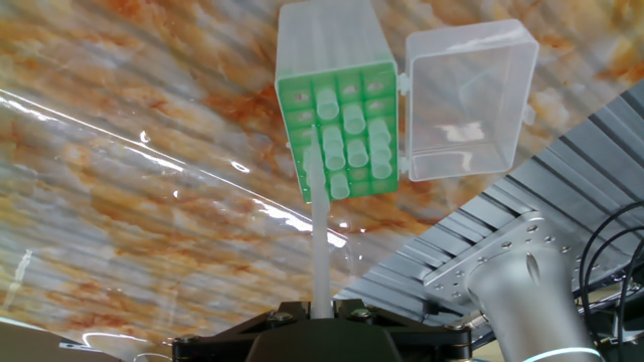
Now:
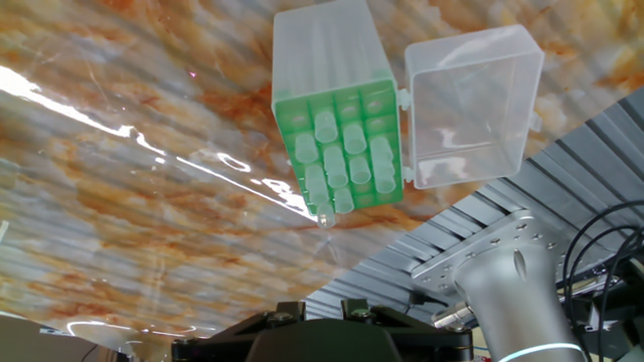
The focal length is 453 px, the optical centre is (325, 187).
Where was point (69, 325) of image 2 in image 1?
[85, 336]
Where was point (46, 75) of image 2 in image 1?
[61, 82]
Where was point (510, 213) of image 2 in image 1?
[520, 215]
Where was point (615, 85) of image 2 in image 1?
[615, 78]
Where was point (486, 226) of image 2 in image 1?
[496, 230]
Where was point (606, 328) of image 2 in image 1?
[631, 340]
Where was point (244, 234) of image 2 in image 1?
[252, 240]
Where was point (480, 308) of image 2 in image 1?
[494, 314]
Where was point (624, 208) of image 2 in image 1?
[637, 207]
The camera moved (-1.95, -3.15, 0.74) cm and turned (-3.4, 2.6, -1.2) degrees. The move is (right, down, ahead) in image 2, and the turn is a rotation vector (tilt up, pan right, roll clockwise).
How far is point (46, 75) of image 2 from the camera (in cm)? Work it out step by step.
Same point in image 1: (61, 82)
Lens distortion: small
Without the rotation = (61, 82) rotated by (3.4, -2.6, 1.2) degrees = (31, 44)
Parallax in y = 44 - 75 = -31 px
Pixels from centre = 44 - 187 = -143 px
Depth = (focal length * move down - pixels from centre * move ahead) / parallax = (453 * (-3.15) - (-143) * 0.74) / (-31) = (-1426.95 - (-105.82)) / (-31) = -1321.13 / (-31) = 42.6 cm
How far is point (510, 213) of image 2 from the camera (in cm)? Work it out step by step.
Same point in image 1: (520, 215)
Lens distortion: small
Without the rotation = (520, 215) rotated by (3.4, -2.6, 1.2) degrees = (495, 192)
Parallax in y = 192 - 213 = -21 px
Pixels from centre = 192 - 187 = 5 px
Depth = (focal length * move down - pixels from centre * move ahead) / parallax = (453 * (-3.15) - 5 * 0.74) / (-21) = (-1426.95 - 3.7) / (-21) = -1430.65 / (-21) = 68.1 cm
